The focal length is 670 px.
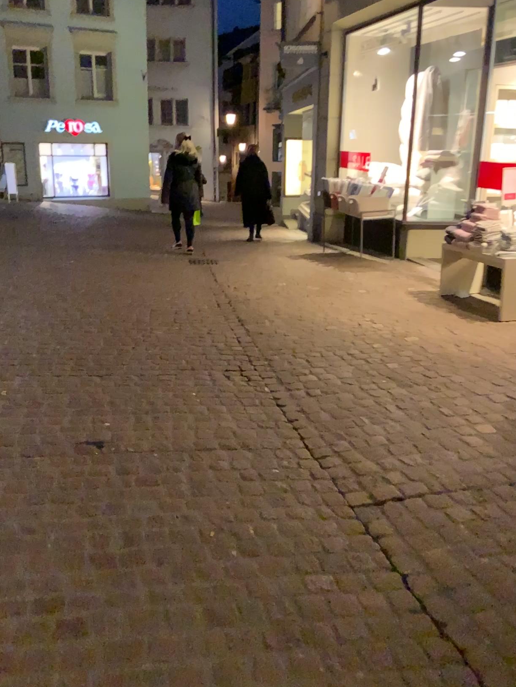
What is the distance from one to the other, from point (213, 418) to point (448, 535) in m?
1.38

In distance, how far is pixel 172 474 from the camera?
2.79 m

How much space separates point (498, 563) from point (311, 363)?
2141mm

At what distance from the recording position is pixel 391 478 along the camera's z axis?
9.28 feet

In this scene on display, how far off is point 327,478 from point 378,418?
715mm

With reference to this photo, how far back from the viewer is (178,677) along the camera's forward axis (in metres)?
1.74

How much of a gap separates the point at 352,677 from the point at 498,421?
6.29ft

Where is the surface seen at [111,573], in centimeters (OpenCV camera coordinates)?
(-45, 71, 212)

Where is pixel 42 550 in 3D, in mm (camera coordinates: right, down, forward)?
(-698, 672, 2214)

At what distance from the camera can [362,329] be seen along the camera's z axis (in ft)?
16.2

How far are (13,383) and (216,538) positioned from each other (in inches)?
71.7

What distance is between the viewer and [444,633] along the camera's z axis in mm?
1944

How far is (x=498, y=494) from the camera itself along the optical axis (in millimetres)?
2684

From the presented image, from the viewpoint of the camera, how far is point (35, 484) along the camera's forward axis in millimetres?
2640

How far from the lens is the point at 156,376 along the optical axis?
13.0 feet

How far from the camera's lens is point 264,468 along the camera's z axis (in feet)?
9.49

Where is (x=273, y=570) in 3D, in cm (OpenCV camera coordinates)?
(5, 73, 220)
